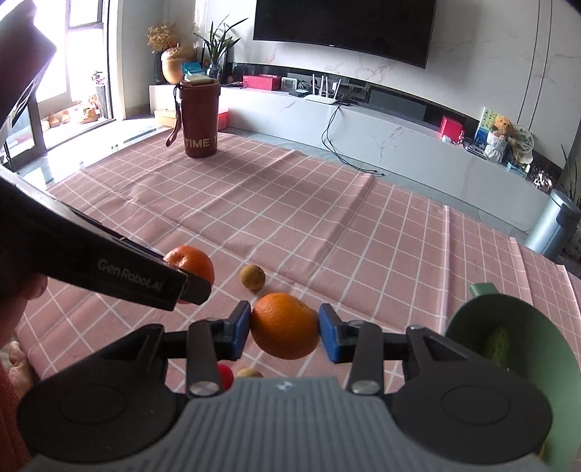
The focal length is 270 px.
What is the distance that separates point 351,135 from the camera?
157.7 centimetres

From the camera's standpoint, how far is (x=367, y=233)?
377 millimetres

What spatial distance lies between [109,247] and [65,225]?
1.8 centimetres

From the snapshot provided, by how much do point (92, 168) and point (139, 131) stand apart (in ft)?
5.75

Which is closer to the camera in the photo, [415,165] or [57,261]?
[57,261]

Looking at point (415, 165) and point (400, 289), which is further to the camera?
point (415, 165)

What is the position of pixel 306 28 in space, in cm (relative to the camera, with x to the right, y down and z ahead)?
(10.9, -135.6, 141.3)

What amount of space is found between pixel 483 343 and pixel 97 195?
0.58 metres

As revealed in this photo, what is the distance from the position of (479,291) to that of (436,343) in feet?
0.55

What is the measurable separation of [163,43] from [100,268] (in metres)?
2.63

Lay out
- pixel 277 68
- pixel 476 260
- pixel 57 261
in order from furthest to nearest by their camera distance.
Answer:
pixel 277 68 > pixel 476 260 > pixel 57 261

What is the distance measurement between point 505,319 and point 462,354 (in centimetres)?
21.1

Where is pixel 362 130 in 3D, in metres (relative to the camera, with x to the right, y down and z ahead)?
(0.432, -0.632, 1.530)

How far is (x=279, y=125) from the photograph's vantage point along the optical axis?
175.0 centimetres

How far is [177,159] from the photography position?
0.51 m

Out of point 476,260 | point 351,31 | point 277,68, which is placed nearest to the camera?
point 476,260

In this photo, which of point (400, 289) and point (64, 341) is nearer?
point (64, 341)

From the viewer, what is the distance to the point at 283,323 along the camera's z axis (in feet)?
0.37

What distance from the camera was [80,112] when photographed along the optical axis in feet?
7.12

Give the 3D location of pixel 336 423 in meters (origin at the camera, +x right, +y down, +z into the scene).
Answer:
(0.009, 0.036, 0.044)

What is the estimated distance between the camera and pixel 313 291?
28.6cm

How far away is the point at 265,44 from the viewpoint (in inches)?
66.51

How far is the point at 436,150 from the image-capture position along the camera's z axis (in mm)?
1377
